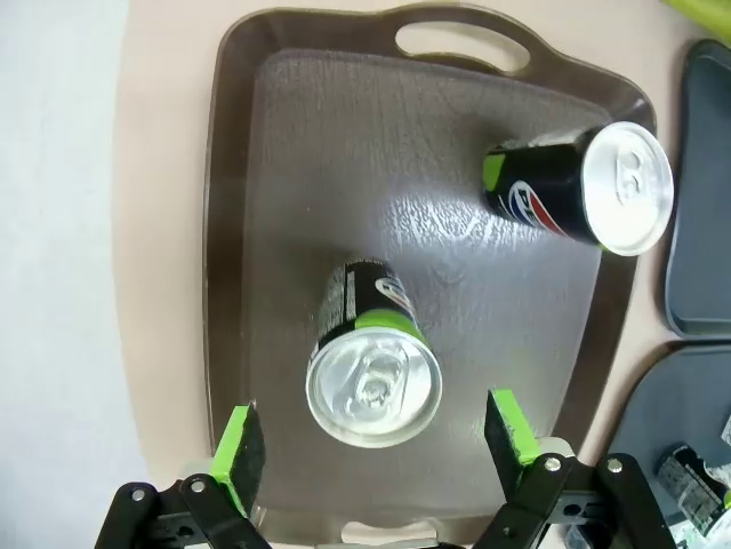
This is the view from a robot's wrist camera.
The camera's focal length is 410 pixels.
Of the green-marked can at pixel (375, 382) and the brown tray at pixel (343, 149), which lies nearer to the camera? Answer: The green-marked can
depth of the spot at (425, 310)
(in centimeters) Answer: 27.3 cm
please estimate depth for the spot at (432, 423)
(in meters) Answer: 0.298 m
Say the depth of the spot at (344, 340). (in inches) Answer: 5.8 in
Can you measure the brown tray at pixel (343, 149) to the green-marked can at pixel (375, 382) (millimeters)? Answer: 149 mm
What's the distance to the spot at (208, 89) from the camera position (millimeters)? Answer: 228 mm
